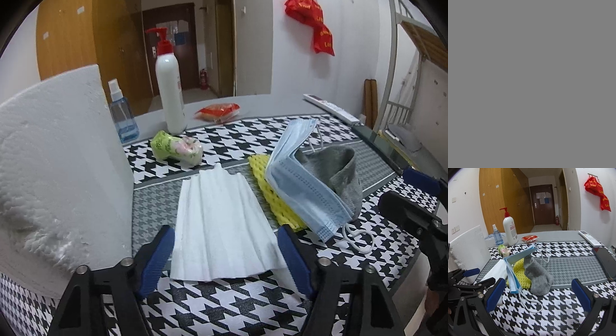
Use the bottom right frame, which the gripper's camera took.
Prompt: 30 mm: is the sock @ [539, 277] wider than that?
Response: Yep.

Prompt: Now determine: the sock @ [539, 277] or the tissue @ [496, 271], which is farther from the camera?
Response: The tissue.

